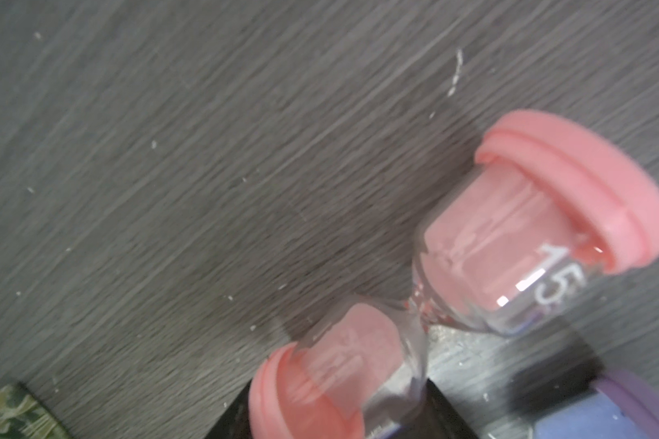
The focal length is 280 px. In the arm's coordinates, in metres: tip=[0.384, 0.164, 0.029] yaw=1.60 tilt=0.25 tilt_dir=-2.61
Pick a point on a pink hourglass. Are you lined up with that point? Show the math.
Pink hourglass: at (556, 215)
Spot straight below the gripper: (357, 355)
Error right in the picture ≈ 0.048 m
Error up in the picture ≈ 0.062 m
Picture right, in the arm's axes = (cos(yaw), sin(yaw)) = (cos(1.60), sin(1.60)) = (-0.029, 1.000)
Picture up, in the arm's axes = (-sin(yaw), cos(yaw)) = (-1.000, -0.029)
Move = error right × picture right + error up × picture up = 0.048 × (-0.029, 1.000) + 0.062 × (-1.000, -0.029) = (-0.063, 0.046) m
New position = tip + move = (0.384, 0.164) + (-0.063, 0.046) = (0.321, 0.210) m
Distance to move = √((-0.063)² + 0.046²) = 0.078 m
Lined up (within 0.02 m)? 0.078 ≥ 0.02, so no
